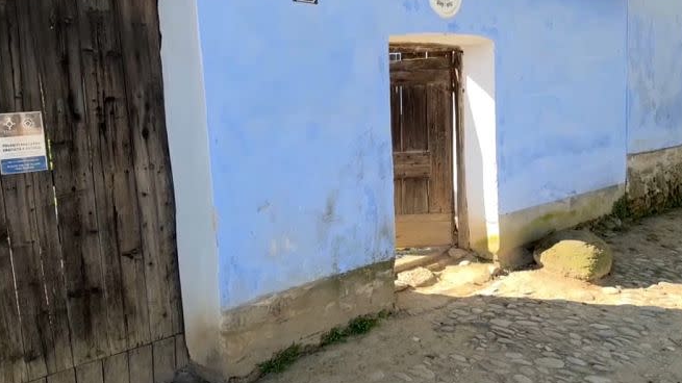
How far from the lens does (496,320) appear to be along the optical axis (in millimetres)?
4604

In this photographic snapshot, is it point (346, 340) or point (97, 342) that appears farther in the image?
point (346, 340)

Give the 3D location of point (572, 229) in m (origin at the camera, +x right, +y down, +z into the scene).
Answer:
(2.40, 0.39, 6.25)

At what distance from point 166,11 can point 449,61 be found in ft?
9.98

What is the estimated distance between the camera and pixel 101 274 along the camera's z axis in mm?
3408

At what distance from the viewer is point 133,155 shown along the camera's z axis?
11.5ft

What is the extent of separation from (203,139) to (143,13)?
0.81m

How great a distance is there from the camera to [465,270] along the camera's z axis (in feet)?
18.3

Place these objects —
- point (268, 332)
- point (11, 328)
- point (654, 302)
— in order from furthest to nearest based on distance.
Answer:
point (654, 302)
point (268, 332)
point (11, 328)

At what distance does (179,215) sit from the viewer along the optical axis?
144 inches

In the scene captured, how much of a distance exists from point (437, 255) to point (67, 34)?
12.5ft

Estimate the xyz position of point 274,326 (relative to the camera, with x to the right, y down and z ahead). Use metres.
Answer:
(-0.42, 0.85, 3.85)

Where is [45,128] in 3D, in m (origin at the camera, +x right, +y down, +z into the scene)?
(-1.52, -0.33, 3.18)

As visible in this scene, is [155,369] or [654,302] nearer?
[155,369]

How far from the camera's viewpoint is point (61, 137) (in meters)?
3.24

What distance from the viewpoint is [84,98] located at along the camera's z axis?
3296 millimetres

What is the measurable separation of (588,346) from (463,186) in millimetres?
2012

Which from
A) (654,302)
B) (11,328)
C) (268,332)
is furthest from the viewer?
(654,302)

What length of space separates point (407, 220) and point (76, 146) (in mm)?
3604

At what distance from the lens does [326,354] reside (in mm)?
4038

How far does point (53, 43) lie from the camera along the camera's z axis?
318 centimetres

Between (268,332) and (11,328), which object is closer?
(11,328)

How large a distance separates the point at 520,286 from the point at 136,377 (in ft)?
10.6
